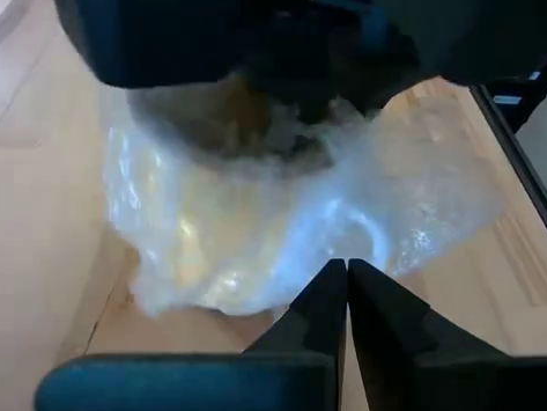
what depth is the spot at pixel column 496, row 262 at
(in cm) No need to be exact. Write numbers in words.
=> Twenty-four centimetres
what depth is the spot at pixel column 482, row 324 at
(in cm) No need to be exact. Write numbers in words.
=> Twenty-one centimetres
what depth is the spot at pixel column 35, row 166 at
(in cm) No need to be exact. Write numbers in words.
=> Twenty-seven centimetres
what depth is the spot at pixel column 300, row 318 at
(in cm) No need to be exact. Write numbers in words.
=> Seven centimetres
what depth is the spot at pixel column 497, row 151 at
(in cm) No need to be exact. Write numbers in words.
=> Thirty-two centimetres
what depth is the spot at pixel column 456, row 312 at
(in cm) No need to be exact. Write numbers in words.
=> Twenty-two centimetres
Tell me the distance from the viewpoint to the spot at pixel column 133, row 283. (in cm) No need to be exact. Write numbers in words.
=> Twenty-two centimetres
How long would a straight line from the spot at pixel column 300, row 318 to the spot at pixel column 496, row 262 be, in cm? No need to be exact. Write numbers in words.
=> Twenty-three centimetres
